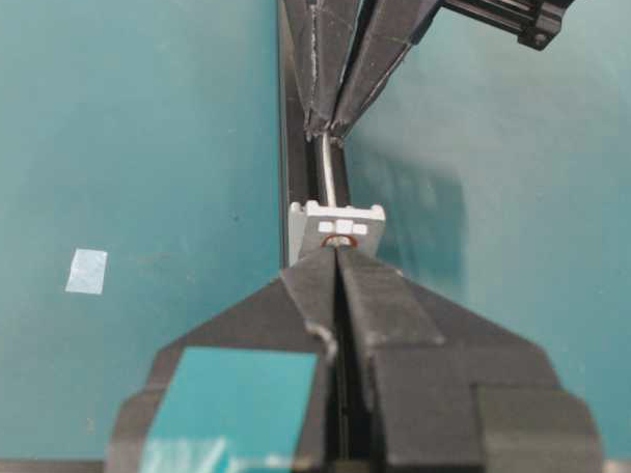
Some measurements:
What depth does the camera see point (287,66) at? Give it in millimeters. 243
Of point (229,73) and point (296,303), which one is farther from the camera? point (229,73)
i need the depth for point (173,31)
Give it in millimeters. 306
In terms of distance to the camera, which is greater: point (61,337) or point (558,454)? point (61,337)
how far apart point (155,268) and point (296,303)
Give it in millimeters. 121
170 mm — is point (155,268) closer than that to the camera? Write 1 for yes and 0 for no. 0
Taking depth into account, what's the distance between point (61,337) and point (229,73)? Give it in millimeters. 145
